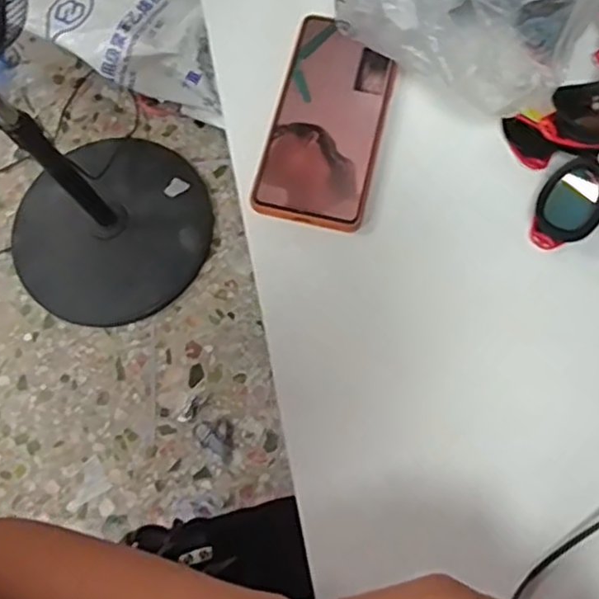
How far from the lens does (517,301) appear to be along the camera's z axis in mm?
426

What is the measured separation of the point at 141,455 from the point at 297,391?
2.798ft

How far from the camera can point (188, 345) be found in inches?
48.63

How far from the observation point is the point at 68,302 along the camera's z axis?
4.076 ft

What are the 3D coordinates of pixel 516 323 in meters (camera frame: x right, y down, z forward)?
(0.138, 0.014, 0.421)

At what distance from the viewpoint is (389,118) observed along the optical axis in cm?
45.8

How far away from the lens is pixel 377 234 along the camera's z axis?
44.1 cm

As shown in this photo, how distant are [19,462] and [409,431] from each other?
0.991m

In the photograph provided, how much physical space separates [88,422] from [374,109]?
3.071 ft

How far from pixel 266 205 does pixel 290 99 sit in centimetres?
8.2

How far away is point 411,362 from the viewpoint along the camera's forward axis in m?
0.418

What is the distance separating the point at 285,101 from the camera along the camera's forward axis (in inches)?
18.06

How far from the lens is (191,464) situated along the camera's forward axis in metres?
1.187

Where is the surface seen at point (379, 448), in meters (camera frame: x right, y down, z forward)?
(0.048, 0.086, 0.405)

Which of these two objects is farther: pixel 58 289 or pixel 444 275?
pixel 58 289

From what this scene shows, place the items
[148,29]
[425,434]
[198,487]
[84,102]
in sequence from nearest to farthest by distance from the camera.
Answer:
[425,434] < [148,29] < [198,487] < [84,102]

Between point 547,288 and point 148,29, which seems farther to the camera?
point 148,29

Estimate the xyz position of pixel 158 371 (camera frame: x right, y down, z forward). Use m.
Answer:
(-0.252, 0.125, 1.228)

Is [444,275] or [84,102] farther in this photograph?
[84,102]

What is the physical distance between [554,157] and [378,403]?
0.683 ft

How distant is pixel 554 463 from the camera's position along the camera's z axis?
0.400 m

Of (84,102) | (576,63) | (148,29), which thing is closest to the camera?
(576,63)

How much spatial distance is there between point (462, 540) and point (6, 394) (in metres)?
1.048
